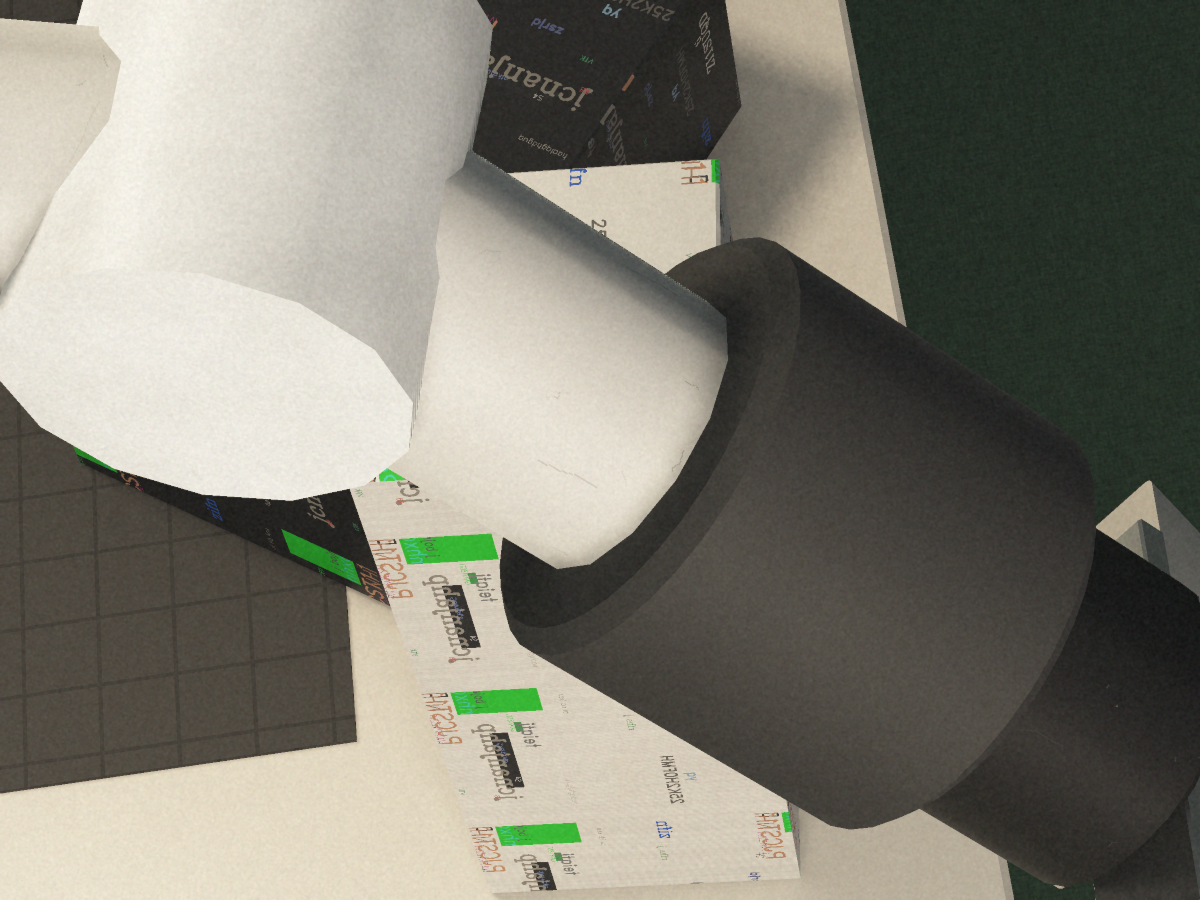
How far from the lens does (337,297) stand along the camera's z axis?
0.515m

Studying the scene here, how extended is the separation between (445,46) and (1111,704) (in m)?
0.144

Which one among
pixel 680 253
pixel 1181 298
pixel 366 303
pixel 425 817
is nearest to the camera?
pixel 366 303

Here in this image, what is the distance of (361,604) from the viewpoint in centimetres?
95.6

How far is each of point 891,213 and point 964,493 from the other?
1.559m

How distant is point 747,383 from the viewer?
55.2 centimetres

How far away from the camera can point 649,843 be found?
2.906ft

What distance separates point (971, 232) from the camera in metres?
2.098

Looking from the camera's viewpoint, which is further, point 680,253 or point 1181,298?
point 1181,298

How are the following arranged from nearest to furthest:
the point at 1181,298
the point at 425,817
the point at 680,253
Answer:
the point at 680,253 < the point at 425,817 < the point at 1181,298

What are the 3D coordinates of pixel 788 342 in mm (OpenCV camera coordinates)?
(27, -16, 553)

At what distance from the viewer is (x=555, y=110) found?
946mm

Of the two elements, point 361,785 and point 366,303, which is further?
point 361,785

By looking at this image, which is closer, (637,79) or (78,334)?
(78,334)

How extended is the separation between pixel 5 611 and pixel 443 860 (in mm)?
136

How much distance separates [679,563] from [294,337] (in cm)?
6.8

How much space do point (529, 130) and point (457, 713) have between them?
6.96 inches

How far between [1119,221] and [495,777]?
1285mm

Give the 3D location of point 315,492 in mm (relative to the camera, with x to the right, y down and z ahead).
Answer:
(-41, 6, 554)

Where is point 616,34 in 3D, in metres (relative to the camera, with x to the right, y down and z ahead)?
(0.004, -0.104, 0.956)

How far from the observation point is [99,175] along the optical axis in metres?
0.522

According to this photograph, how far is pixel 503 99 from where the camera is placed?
3.115 feet

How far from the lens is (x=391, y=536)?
767 mm
